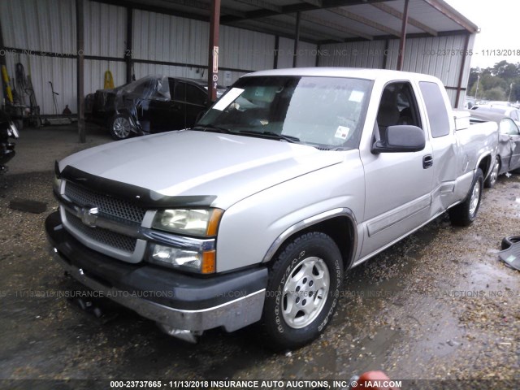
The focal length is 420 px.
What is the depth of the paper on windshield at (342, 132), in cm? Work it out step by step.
Edges: (344, 126), (340, 139)
Actual span ≈ 9.9 cm
Span in pixels = √((344 - 340)² + (139 - 126)²) = 14 px
Distance from the camera = focal length × actual span / span in pixels = 420 × 9.9 / 14 = 297.0 cm
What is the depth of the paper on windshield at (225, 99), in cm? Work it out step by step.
Edges: (211, 108), (244, 89)
Actual span ≈ 35.8 cm
Span in pixels = √((244 - 211)² + (108 - 89)²) = 38 px
Distance from the camera = focal length × actual span / span in pixels = 420 × 35.8 / 38 = 395.7 cm
